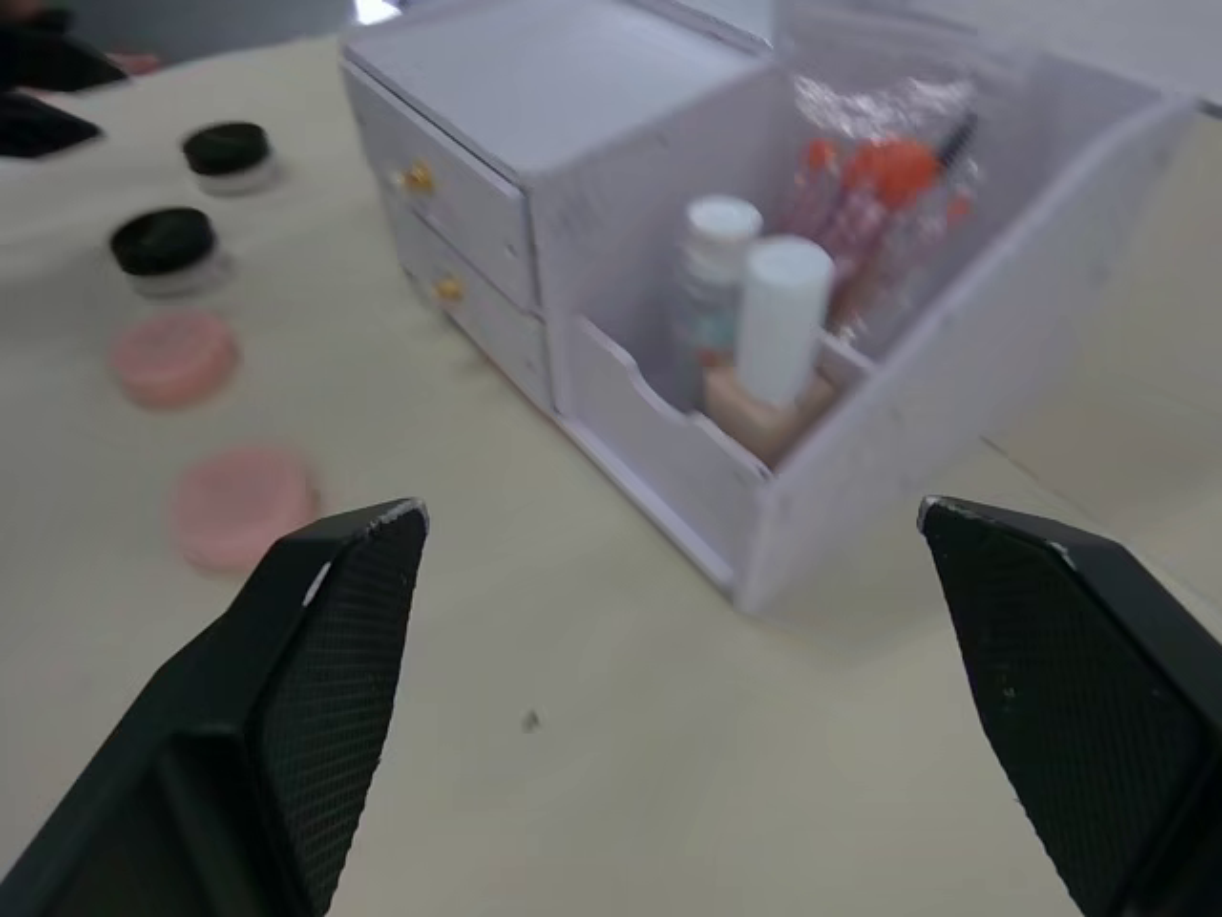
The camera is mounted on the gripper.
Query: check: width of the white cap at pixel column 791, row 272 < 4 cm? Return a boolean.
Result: true
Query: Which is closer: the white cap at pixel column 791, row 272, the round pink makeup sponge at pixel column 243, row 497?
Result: the white cap
